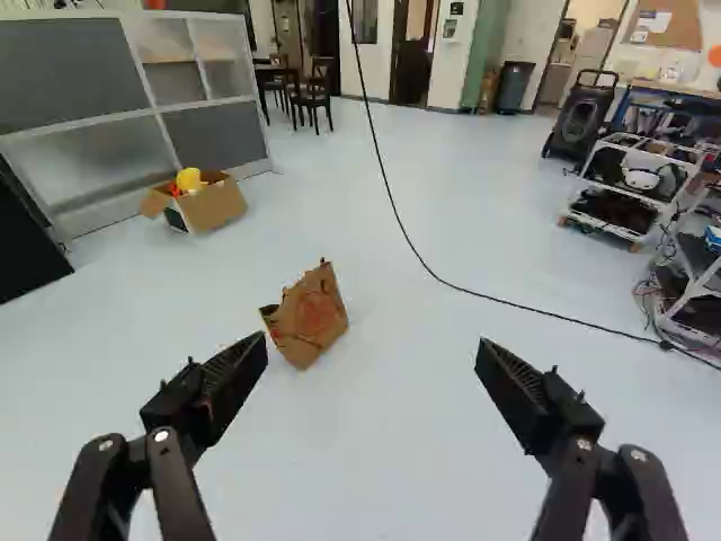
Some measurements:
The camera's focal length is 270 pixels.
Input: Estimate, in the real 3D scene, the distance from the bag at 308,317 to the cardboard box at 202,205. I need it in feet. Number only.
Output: 4.6
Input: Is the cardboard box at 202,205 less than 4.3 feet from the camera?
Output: no
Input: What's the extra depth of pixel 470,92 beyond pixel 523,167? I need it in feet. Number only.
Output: 8.2
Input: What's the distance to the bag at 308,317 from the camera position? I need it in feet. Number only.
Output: 3.7
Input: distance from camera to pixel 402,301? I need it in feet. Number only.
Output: 5.0
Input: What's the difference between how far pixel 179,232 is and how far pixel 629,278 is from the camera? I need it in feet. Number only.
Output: 1.3
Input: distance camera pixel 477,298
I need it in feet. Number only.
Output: 5.0
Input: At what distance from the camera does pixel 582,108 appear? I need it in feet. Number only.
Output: 9.7
